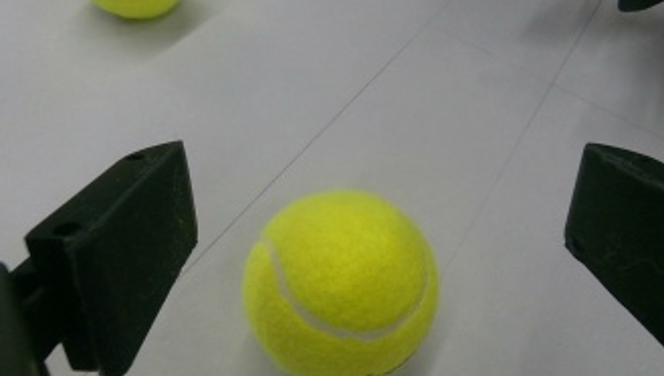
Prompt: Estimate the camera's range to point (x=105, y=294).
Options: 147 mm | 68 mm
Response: 68 mm

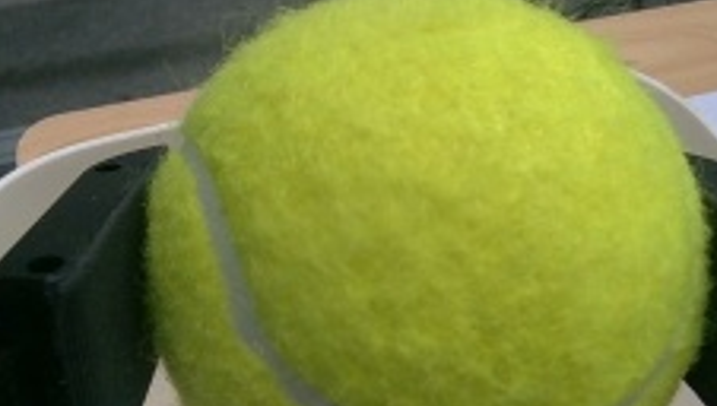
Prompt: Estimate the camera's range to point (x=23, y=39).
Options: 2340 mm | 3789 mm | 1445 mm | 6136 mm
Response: 1445 mm

